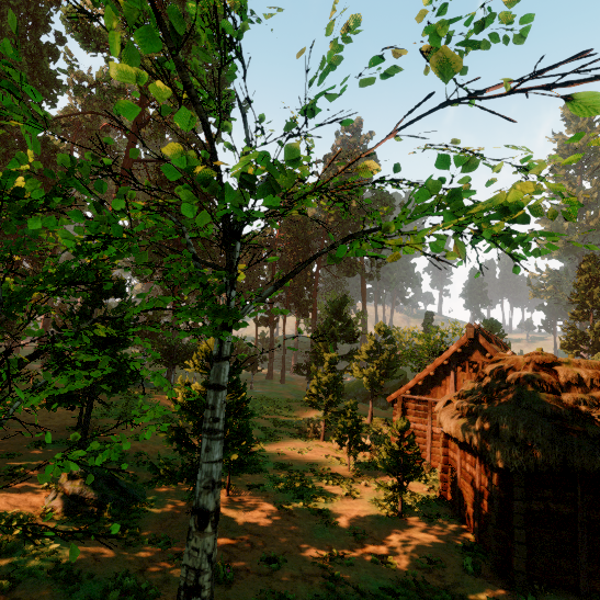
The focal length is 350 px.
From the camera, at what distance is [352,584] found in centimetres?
941

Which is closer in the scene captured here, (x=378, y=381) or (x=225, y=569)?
(x=225, y=569)

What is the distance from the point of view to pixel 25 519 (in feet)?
28.7

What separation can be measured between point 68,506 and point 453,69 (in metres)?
14.6

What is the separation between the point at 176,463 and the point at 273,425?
11450mm

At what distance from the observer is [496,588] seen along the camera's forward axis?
9668mm

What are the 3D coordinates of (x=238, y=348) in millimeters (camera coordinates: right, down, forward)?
(-9612, 7468, 53703)

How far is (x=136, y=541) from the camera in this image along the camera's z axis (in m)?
9.93

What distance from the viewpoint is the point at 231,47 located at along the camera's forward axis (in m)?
7.20

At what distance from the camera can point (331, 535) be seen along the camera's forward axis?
1186 cm

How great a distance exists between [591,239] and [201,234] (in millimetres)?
99663

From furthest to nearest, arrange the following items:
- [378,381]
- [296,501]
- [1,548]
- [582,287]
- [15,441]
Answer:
[582,287] > [378,381] > [15,441] > [296,501] > [1,548]

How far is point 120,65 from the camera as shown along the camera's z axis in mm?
3100

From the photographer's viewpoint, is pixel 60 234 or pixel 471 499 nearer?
pixel 60 234

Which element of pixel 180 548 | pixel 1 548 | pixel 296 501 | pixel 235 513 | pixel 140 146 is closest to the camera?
pixel 1 548

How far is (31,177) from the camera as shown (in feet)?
16.4

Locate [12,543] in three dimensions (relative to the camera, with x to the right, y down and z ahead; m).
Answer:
(-6.61, 5.59, 7.75)

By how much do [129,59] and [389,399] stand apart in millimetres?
20864

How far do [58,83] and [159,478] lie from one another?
43.0 meters

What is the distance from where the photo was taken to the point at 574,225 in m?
82.2

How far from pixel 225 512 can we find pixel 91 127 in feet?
189

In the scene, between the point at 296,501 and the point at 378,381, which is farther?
the point at 378,381

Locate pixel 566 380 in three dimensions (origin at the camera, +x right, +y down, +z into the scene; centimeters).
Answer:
(853, 258, 1156)
